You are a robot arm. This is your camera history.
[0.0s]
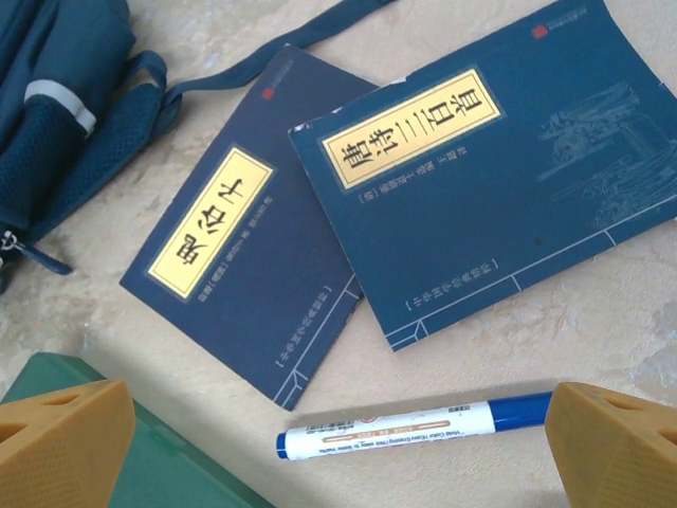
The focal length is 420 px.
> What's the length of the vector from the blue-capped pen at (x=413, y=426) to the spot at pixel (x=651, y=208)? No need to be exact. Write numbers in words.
fifteen centimetres
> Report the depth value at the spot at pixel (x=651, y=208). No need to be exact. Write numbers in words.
twenty centimetres
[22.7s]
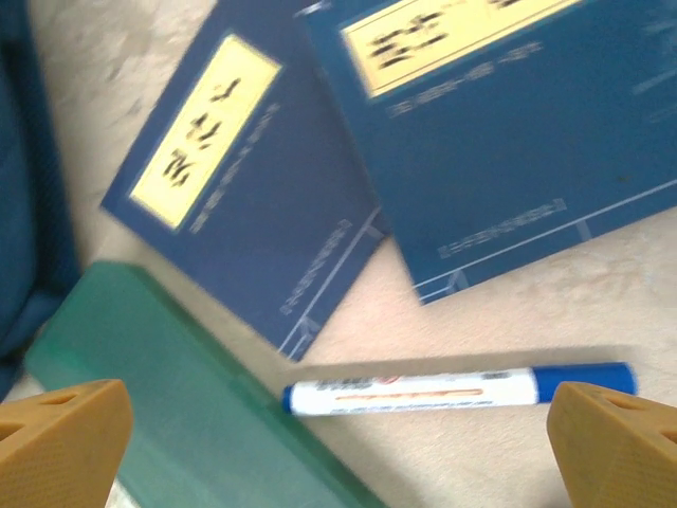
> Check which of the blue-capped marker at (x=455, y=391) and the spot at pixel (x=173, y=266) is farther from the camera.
the spot at pixel (x=173, y=266)
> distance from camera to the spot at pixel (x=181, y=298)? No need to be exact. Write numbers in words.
twenty-one centimetres
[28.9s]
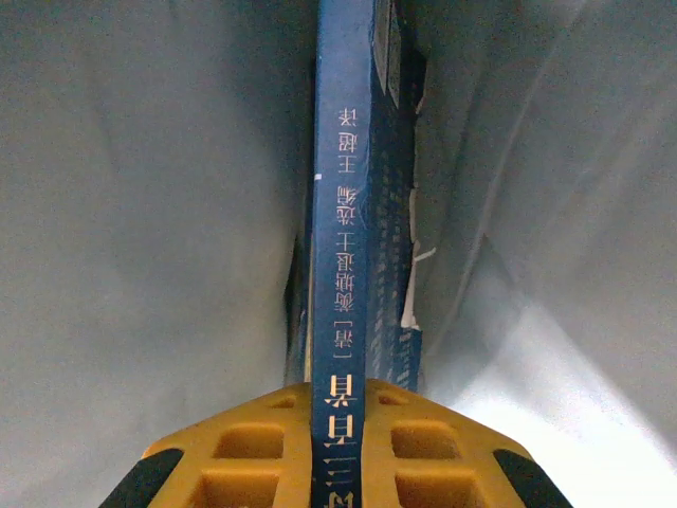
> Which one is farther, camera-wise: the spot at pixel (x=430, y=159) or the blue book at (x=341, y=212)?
the spot at pixel (x=430, y=159)
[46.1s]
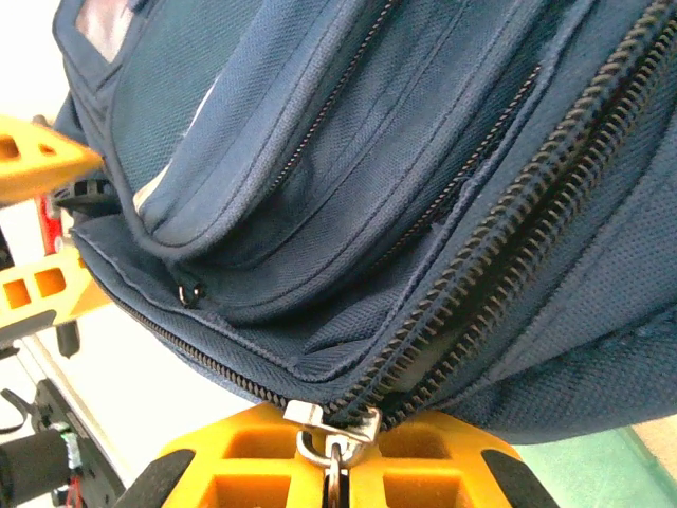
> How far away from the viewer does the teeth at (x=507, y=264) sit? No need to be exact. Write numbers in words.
eight centimetres
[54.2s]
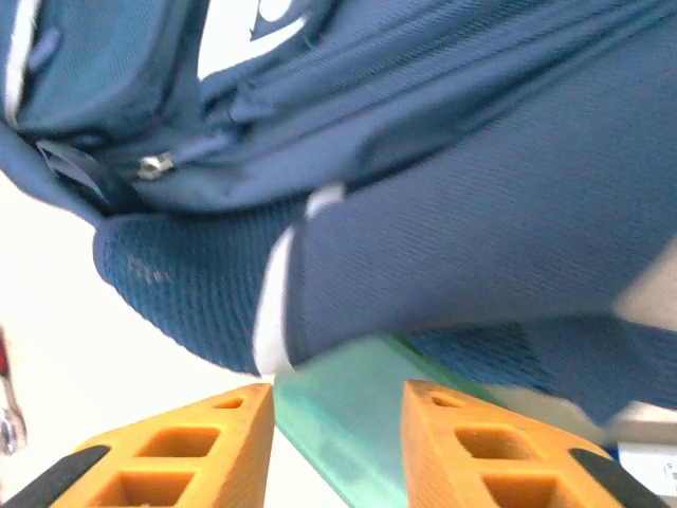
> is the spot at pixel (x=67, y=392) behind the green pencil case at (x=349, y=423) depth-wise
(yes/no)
yes
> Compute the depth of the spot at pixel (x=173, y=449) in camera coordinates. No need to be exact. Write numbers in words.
seven centimetres
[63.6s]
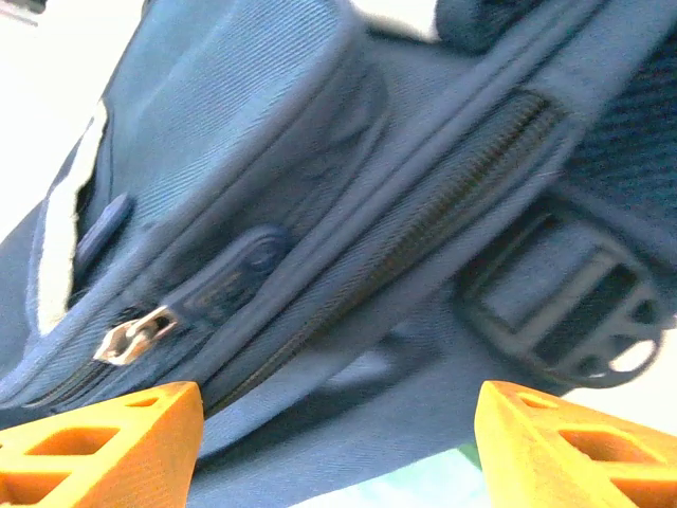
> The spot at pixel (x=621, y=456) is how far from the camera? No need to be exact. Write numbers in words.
seven centimetres
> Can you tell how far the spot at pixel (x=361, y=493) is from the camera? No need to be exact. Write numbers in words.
twenty-one centimetres
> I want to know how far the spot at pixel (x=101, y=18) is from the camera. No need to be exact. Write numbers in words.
forty-seven centimetres
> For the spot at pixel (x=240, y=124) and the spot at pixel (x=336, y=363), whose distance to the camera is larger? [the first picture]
the spot at pixel (x=240, y=124)
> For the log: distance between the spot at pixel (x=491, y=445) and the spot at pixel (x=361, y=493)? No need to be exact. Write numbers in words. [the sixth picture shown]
fifteen centimetres
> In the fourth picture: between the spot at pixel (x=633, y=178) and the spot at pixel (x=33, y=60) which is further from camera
the spot at pixel (x=33, y=60)
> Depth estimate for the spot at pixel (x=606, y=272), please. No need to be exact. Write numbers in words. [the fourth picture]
nine centimetres
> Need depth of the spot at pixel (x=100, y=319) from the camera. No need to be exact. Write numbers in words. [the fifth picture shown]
thirty-four centimetres
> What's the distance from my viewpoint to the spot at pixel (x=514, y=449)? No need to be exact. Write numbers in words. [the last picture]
eight centimetres
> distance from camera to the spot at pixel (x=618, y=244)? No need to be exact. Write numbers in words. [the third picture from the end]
eight centimetres
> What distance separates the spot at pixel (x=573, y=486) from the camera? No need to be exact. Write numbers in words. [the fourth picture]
sixteen centimetres
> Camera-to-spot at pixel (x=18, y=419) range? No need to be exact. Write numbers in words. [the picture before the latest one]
forty-one centimetres
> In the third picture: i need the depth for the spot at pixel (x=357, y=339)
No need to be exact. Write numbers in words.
seven centimetres
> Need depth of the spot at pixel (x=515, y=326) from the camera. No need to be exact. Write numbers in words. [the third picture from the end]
nine centimetres
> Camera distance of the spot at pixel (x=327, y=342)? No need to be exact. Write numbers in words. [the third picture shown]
seven centimetres
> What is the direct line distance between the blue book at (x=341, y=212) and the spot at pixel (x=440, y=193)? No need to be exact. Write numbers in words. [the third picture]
eleven centimetres
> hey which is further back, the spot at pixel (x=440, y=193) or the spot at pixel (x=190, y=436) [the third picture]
the spot at pixel (x=440, y=193)
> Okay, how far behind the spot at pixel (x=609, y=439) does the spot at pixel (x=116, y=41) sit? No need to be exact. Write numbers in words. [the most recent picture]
thirty-seven centimetres
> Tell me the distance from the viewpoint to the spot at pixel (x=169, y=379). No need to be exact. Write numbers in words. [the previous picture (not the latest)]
twenty-eight centimetres
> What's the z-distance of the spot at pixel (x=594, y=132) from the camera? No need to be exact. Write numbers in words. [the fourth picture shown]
eight centimetres
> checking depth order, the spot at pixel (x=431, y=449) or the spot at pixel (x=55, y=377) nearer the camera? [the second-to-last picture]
the spot at pixel (x=431, y=449)
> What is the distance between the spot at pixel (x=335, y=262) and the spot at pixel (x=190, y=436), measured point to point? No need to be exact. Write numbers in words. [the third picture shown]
four centimetres
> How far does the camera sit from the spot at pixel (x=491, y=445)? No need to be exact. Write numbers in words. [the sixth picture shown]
nine centimetres
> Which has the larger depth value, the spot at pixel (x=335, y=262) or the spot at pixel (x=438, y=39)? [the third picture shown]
the spot at pixel (x=438, y=39)
